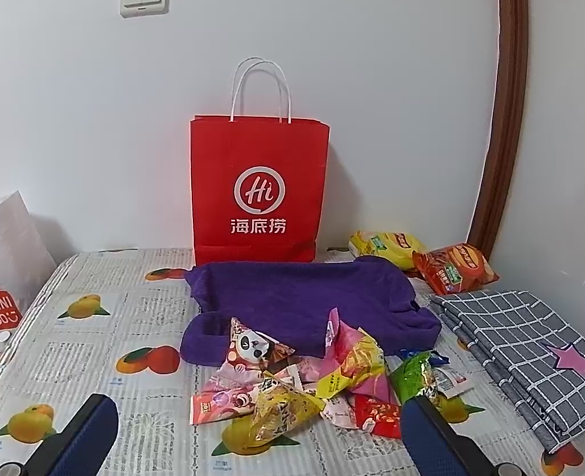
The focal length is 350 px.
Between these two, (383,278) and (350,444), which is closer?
(350,444)

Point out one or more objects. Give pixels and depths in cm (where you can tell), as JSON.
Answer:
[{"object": "pink star", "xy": [574, 362]}, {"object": "red paper bag", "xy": [259, 189], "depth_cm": 58.4}, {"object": "purple cloth", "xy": [299, 297], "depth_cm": 55.9}]

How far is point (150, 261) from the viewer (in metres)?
0.648

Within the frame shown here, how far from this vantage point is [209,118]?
55.3 cm

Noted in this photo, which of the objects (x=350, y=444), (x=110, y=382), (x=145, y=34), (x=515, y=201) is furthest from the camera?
(x=515, y=201)

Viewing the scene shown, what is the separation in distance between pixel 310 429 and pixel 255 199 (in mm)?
382

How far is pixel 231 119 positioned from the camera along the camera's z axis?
547 millimetres

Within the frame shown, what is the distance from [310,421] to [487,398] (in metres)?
0.248

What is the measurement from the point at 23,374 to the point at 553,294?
977 mm

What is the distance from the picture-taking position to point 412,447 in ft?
0.305

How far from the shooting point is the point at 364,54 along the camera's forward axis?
0.632m

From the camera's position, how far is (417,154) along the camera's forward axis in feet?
2.449

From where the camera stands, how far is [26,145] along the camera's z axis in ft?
1.784

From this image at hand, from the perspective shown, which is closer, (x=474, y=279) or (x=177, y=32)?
(x=177, y=32)

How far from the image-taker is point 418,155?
29.51 inches

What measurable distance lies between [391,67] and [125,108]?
529 mm

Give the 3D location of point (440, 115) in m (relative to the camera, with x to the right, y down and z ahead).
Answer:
(0.337, -0.289, 0.719)

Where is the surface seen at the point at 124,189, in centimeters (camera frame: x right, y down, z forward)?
(-33.0, -10.6, 64.1)
